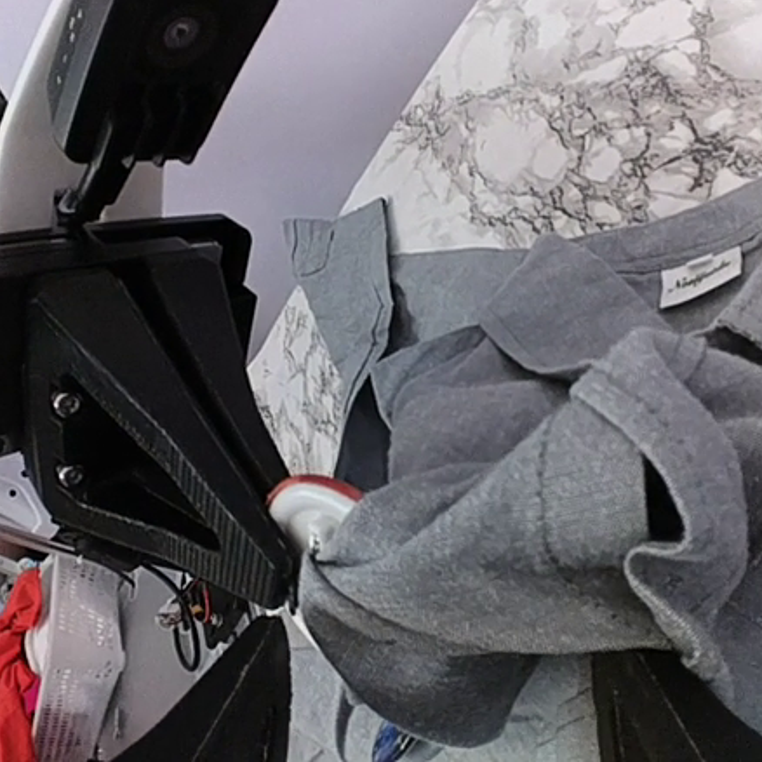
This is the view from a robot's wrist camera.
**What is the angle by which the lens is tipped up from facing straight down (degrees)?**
About 60°.

